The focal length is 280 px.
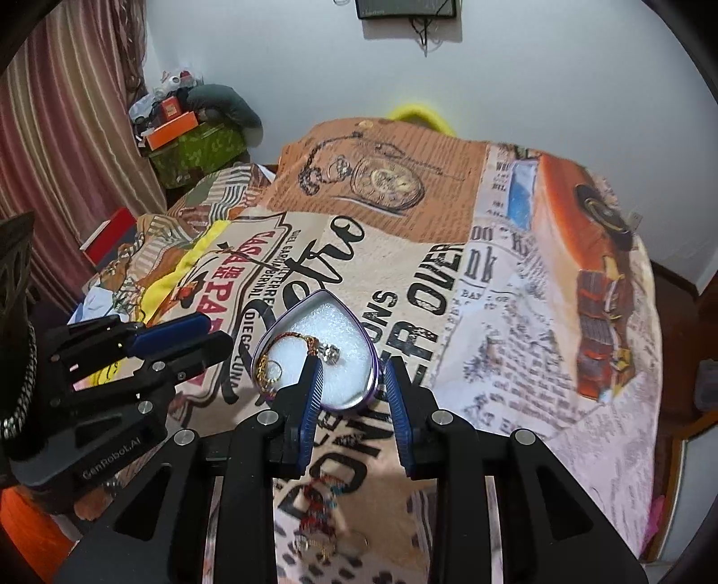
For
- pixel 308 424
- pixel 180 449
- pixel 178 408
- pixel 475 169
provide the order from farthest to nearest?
pixel 475 169 → pixel 178 408 → pixel 308 424 → pixel 180 449

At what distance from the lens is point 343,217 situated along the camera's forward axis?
0.381 metres

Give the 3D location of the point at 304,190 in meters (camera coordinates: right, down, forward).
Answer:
(-0.079, -0.184, 0.453)

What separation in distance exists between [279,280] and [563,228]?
0.473 metres

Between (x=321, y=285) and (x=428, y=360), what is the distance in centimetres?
12.9

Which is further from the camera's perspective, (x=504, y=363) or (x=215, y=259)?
(x=215, y=259)

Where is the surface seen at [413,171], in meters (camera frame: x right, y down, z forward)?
(0.122, -0.240, 0.485)

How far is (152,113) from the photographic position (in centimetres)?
100.6

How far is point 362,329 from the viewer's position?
216mm

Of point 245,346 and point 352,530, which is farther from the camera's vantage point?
point 245,346

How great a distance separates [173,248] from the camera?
2.302ft

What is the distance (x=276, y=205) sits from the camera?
44.9 centimetres

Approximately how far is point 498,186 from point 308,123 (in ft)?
3.882

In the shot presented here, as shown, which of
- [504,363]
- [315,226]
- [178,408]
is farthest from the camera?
[315,226]

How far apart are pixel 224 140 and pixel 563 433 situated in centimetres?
178.0

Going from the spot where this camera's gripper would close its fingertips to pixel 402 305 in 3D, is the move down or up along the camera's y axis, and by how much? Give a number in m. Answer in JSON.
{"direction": "up", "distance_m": 0.029}

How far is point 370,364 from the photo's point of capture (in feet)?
0.689

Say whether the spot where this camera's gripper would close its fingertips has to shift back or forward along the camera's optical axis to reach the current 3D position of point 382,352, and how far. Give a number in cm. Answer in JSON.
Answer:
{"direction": "forward", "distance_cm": 10.5}

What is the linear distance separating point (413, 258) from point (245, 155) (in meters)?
1.694

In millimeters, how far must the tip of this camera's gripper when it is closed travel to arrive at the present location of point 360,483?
88

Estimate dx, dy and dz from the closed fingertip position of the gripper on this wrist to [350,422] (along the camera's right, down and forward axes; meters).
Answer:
(-0.001, 0.063, 0.076)

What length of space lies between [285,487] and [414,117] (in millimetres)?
1315

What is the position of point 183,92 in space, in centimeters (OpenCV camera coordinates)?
(-85.8, -105.6, 94.5)

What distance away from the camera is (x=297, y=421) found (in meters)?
0.077

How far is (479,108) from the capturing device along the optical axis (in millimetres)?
892

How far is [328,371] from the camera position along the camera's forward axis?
207mm

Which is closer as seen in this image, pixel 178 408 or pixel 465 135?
pixel 178 408
